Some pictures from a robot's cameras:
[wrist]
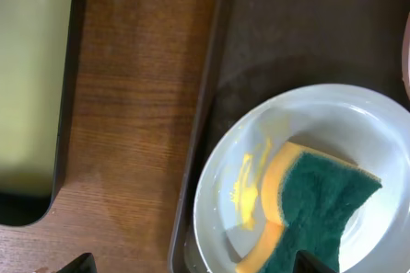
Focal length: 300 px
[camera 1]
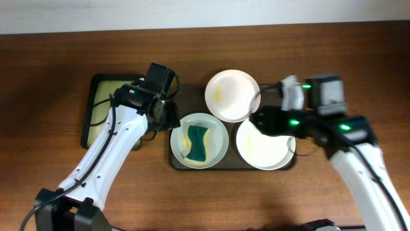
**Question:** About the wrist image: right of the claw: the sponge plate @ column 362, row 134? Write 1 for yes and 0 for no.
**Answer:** 1

